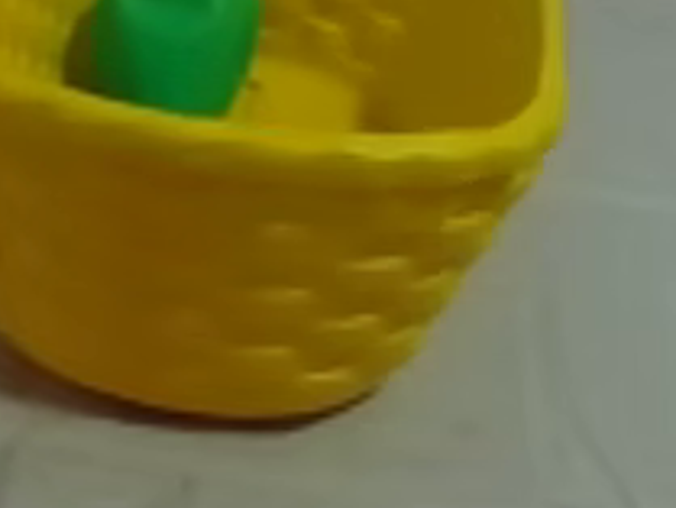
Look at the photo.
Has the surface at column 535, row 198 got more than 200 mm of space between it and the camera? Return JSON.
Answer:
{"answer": true}
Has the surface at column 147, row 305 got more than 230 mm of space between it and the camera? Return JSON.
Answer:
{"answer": true}
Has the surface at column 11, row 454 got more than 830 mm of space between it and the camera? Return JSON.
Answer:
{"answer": false}
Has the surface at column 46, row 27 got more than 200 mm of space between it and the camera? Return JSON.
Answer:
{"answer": true}
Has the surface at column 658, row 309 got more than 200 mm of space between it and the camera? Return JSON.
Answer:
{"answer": true}
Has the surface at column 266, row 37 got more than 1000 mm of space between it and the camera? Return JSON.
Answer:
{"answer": false}
